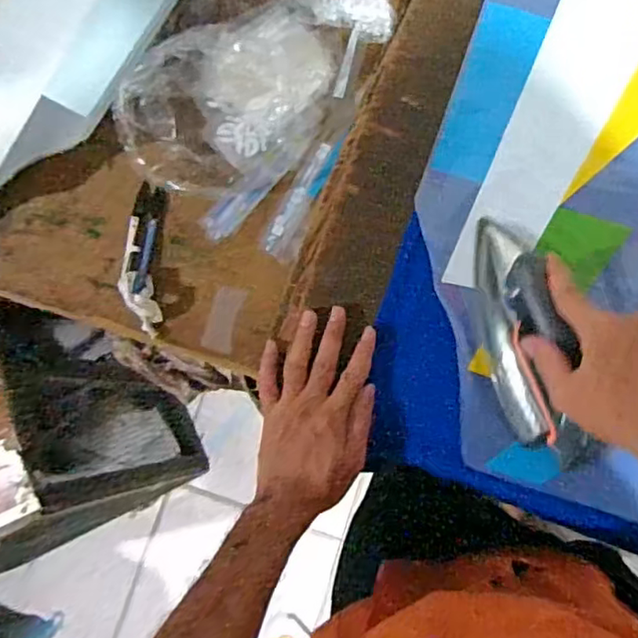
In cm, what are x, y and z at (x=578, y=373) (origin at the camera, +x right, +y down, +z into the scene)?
(18.2, 3.7, 39.5)

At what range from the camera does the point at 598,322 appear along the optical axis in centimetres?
39.4

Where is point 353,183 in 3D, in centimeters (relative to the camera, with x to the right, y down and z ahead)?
(4.0, -13.7, 59.2)

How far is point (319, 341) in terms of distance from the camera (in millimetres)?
565

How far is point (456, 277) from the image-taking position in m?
0.552

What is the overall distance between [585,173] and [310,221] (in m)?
0.279

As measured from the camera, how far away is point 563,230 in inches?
21.37

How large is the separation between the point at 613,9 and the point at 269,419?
534 millimetres

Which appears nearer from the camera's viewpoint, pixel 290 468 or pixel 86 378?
pixel 290 468

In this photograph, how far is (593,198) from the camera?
0.539 meters

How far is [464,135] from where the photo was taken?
22.54 inches

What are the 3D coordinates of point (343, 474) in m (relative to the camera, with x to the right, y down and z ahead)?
(0.027, 0.130, 0.528)

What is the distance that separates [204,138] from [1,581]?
1149mm

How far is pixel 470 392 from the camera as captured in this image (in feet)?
1.764

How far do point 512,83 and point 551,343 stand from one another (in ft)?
0.965

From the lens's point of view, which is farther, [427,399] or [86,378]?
[86,378]

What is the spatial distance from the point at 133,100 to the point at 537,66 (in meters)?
0.407

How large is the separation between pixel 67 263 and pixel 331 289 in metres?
0.280

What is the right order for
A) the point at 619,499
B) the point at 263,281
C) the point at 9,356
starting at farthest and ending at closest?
the point at 9,356 > the point at 263,281 > the point at 619,499

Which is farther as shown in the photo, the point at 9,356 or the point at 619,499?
the point at 9,356

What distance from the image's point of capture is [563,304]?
16.58 inches

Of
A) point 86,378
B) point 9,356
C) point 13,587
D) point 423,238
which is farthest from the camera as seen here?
point 13,587

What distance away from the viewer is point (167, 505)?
1.433 metres
